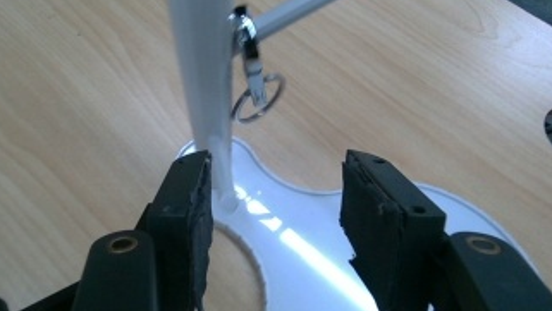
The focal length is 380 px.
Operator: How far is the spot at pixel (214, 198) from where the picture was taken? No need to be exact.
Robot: Approx. 235 millimetres
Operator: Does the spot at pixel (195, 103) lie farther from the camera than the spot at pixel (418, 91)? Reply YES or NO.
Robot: NO
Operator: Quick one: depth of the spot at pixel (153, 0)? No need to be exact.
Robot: Approx. 310 millimetres
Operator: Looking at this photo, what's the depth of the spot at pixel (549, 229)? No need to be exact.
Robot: Approx. 263 millimetres
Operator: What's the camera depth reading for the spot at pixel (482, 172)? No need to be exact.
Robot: Approx. 276 millimetres
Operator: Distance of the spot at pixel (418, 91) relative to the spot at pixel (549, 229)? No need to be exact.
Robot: Approx. 127 millimetres
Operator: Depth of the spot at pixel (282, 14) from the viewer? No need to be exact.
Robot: Approx. 121 millimetres
